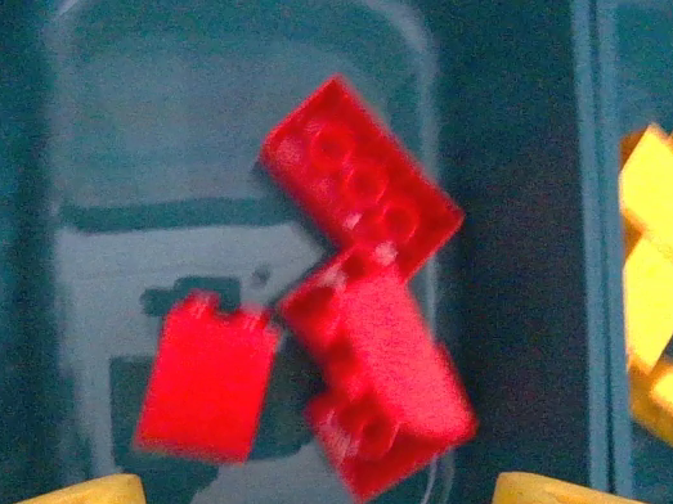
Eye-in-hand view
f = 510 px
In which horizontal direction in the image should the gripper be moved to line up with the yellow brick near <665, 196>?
right
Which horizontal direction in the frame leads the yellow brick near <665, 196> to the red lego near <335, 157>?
left
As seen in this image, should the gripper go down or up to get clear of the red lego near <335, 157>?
down
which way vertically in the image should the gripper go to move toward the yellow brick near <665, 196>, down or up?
up
